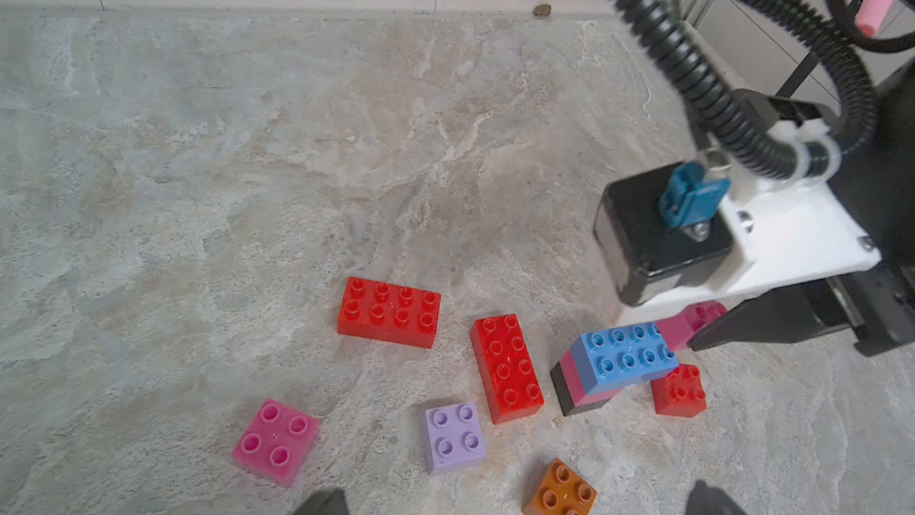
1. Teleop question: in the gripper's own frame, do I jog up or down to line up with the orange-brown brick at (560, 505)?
You'd move down.
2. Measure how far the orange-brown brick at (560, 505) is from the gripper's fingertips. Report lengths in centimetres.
Estimated at 20.2 cm.
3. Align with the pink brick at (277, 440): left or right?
That's left.
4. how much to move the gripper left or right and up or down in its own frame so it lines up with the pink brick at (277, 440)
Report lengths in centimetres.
It's 12.6 cm to the left and 11.4 cm down.
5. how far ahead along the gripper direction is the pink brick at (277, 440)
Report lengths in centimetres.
Roughly 11.4 cm ahead of the tips.
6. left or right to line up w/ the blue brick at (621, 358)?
Right.
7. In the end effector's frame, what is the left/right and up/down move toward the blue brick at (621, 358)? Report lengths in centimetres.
To line the gripper up with the blue brick at (621, 358) in its own frame, it should move 6.2 cm to the right and 10.7 cm down.
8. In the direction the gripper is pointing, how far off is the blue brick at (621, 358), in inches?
Looks like 6.5 in.
